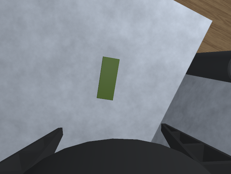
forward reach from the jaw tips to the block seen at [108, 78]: 27 cm
